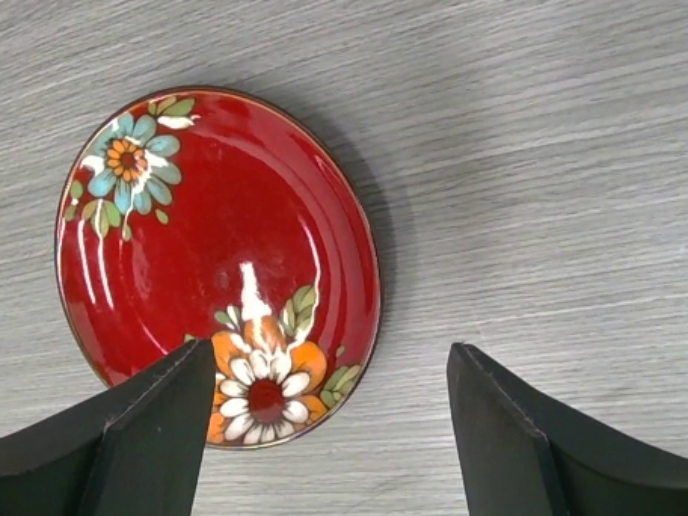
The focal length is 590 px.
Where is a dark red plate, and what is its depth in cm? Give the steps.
Location: (210, 222)
Edges: (69, 175), (369, 349)
Apparent span = √((369 − 69)² + (349 − 175)²) = 347 px
True span ≈ 15.4 cm
Depth = focal length × true span / apparent span = 590 × 15.4 / 347 = 26.2 cm
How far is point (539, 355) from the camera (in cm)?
23.5
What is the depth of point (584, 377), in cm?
23.1
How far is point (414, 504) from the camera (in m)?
0.267
